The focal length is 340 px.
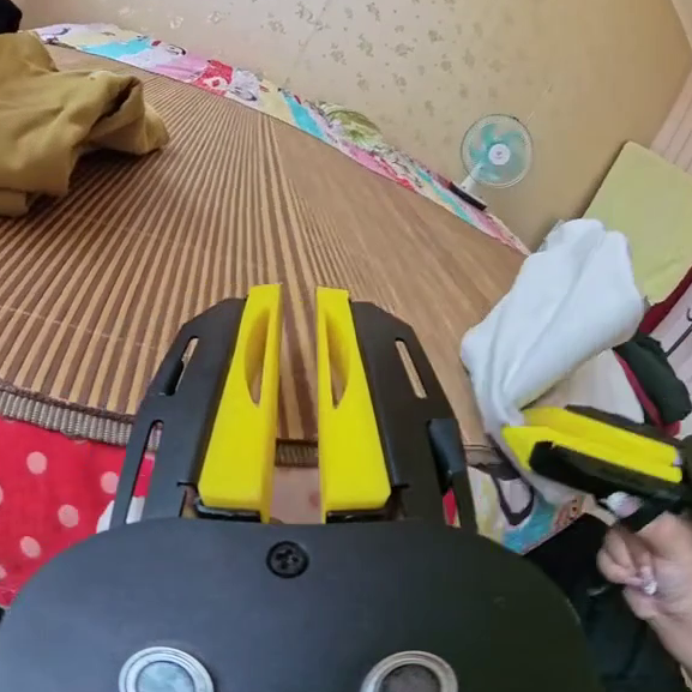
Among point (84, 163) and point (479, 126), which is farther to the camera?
point (479, 126)

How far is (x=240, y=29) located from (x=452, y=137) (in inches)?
61.42

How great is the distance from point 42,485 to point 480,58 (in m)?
2.660

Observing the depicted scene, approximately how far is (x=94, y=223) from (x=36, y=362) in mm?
162

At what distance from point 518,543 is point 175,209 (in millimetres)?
545

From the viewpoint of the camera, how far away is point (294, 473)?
21.6cm

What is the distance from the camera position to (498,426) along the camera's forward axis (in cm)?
32.2

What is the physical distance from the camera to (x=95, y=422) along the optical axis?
15.4 centimetres

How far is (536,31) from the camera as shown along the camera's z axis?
1.475m

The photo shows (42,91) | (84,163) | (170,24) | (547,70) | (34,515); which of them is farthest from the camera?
(547,70)

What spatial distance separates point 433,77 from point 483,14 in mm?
590

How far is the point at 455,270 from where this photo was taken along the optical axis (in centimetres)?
72.8

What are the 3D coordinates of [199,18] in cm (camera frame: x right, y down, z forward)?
(-76.2, -177.6, 116.3)

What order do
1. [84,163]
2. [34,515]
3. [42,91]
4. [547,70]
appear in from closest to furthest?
[34,515]
[42,91]
[84,163]
[547,70]

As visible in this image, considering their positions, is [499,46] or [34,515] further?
[499,46]

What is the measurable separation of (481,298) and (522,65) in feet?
7.428

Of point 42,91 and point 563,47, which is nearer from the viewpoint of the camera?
point 42,91

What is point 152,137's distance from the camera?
0.351m

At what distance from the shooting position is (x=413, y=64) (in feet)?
5.283

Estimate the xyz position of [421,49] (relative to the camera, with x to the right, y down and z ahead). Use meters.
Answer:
(0.530, -1.777, 1.545)

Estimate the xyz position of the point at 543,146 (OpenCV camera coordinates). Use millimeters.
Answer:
(1635, -1499, 2151)

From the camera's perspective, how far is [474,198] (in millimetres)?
1988

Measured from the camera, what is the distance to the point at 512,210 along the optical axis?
254.8cm
